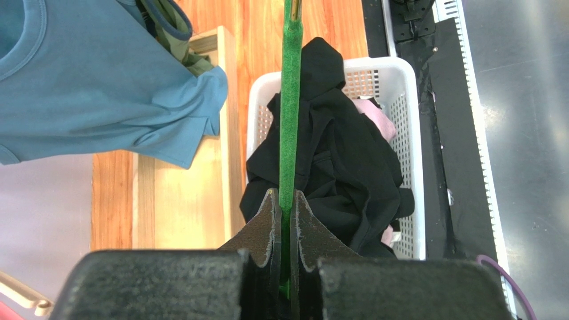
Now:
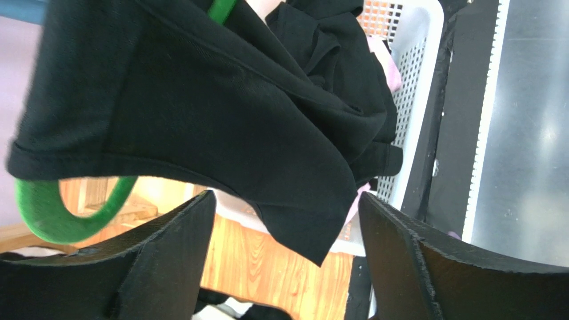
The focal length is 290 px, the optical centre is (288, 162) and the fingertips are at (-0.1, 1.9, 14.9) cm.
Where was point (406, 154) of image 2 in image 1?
[416, 193]
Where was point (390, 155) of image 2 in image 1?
[403, 201]
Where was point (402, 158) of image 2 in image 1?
[413, 196]
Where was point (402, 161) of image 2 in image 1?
[414, 198]
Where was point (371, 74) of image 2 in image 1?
[366, 133]
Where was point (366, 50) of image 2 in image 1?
[357, 113]
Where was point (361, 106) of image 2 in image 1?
[364, 161]
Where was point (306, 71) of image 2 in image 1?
[313, 149]
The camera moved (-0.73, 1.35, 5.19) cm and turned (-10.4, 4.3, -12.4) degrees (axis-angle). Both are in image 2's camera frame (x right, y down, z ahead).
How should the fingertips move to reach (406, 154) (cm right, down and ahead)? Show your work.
Match in image 1: (416, 193)
Lens distortion: small
Without the rotation = (416, 193) rotated by (10.4, -4.3, 12.4) degrees = (386, 164)
Parallax in x = 386 - 406 = -20 px
Pixels from centre = 386 - 288 = 98 px
Depth = (focal length * move right - pixels from centre * move ahead) / parallax = (290 * (-0.73) - 98 * 5.19) / (-20) = (-211.7 - 508.62) / (-20) = -720.32 / (-20) = 36.0 cm
Right of the camera = (x - centre x) * depth / focal length = (406 - 288) * 36.0 / 290 = 14.6 cm
Down from the camera = (y - centre y) * depth / focal length = (154 - 162) * 36.0 / 290 = -1.0 cm
Offset = (right, down, depth) - fingertips = (14.6, -1.0, 36.0) - (-0.1, 1.9, 14.9) = (14.7, -2.9, 21.1) cm
Between the fingers? no
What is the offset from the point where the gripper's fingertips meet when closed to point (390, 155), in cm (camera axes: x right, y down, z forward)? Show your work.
Match in image 1: (403, 201)
Lens distortion: small
Without the rotation = (403, 201) rotated by (10.4, -4.3, 12.4) degrees = (372, 169)
Parallax in x = 372 - 390 = -18 px
Pixels from centre = 372 - 288 = 84 px
Depth = (focal length * move right - pixels from centre * move ahead) / parallax = (290 * (-0.73) - 84 * 5.19) / (-18) = (-211.7 - 435.96) / (-18) = -647.66 / (-18) = 36.0 cm
Right of the camera = (x - centre x) * depth / focal length = (390 - 288) * 36.0 / 290 = 12.7 cm
Down from the camera = (y - centre y) * depth / focal length = (155 - 162) * 36.0 / 290 = -0.9 cm
Offset = (right, down, depth) - fingertips = (12.7, -0.9, 36.0) - (-0.1, 1.9, 14.9) = (12.8, -2.8, 21.1) cm
Between the fingers? no
